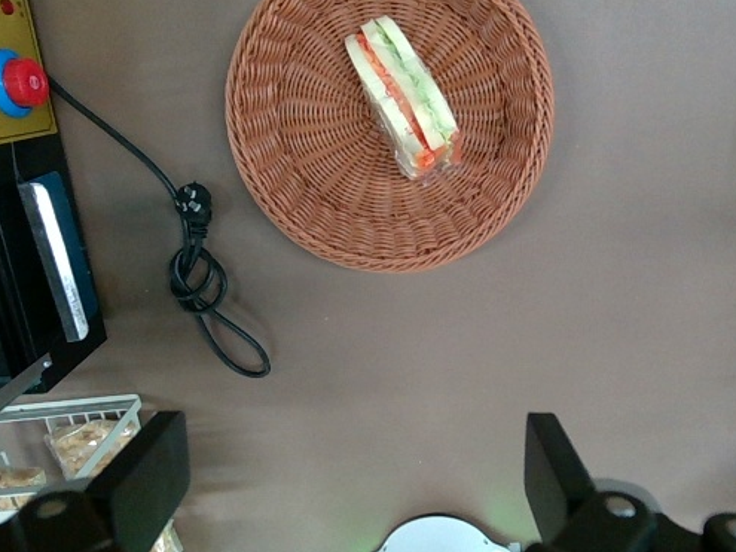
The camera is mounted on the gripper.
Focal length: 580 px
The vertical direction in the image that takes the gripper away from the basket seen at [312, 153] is down.
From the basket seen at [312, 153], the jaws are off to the right as seen in the photo.
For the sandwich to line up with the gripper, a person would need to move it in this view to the left.
